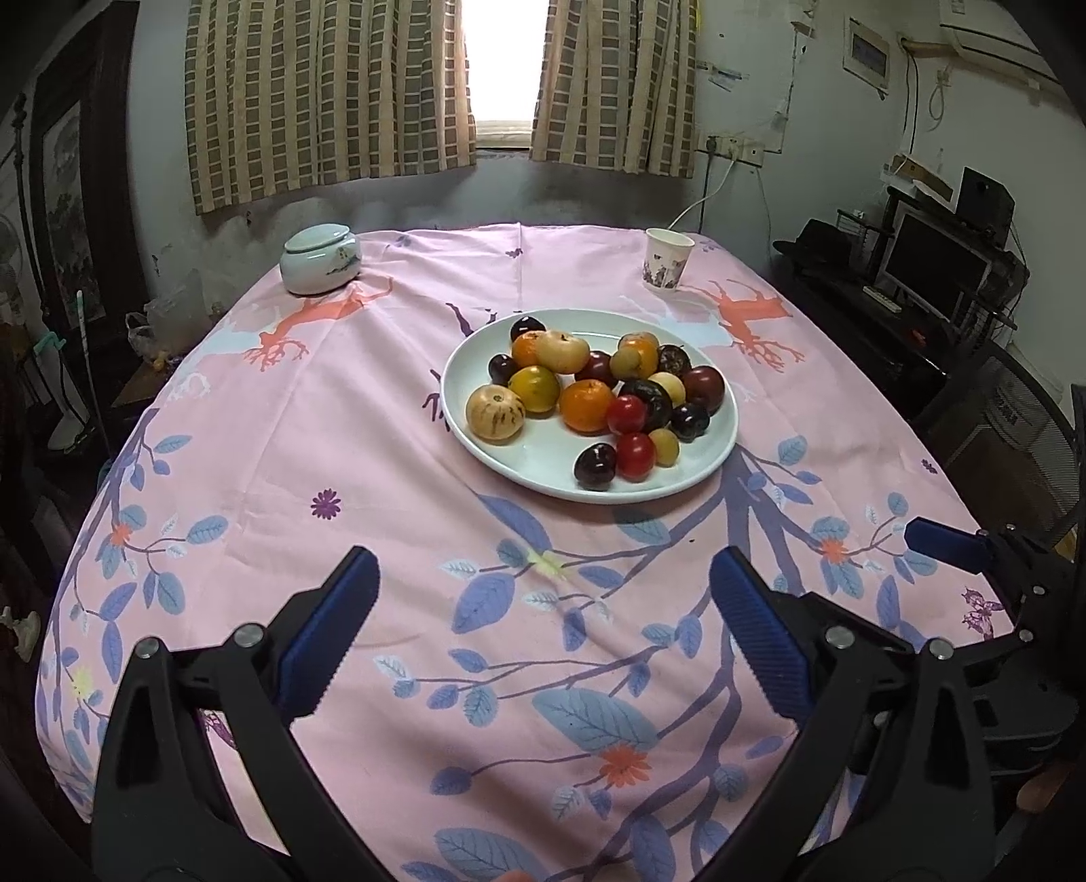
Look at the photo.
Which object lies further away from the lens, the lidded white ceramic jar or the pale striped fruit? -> The lidded white ceramic jar
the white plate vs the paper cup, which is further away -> The paper cup
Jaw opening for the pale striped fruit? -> About 5 centimeters
